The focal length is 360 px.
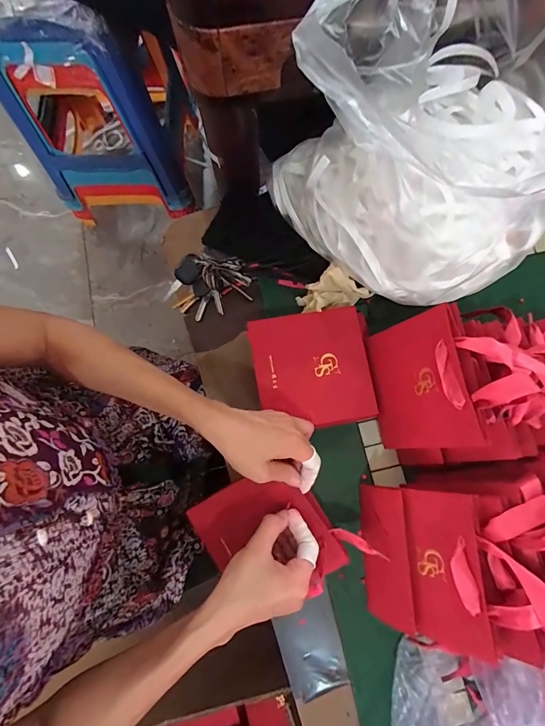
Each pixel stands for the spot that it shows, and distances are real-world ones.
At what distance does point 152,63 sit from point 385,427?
1054 mm

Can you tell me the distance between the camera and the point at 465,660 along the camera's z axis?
0.39m

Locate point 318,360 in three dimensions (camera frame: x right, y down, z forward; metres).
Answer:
(0.058, -0.003, 0.447)

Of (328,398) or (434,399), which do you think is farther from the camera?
(328,398)

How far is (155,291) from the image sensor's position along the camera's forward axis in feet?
3.30

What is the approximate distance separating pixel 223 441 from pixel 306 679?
29.8cm

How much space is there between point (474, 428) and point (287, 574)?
226 mm

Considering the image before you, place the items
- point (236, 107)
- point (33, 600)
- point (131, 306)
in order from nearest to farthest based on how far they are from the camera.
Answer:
point (33, 600), point (236, 107), point (131, 306)

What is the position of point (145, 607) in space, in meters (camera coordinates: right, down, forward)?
(-0.170, 0.329, 0.482)

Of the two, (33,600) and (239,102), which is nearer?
(33,600)

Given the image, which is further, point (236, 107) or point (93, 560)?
point (236, 107)

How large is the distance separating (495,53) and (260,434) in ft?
1.43

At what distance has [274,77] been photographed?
366mm

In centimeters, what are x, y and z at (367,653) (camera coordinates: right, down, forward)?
(10.8, 32.9, 40.6)

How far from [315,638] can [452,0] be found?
0.64 m

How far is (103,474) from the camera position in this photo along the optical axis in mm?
355

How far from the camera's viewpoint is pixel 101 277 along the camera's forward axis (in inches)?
42.12

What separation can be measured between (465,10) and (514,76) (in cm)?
7.6

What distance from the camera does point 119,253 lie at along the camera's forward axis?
1.08 m

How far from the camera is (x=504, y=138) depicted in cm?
29.2

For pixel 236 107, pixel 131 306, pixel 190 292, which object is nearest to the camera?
pixel 236 107

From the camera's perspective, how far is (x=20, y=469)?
10.42 inches

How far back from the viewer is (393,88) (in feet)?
0.98
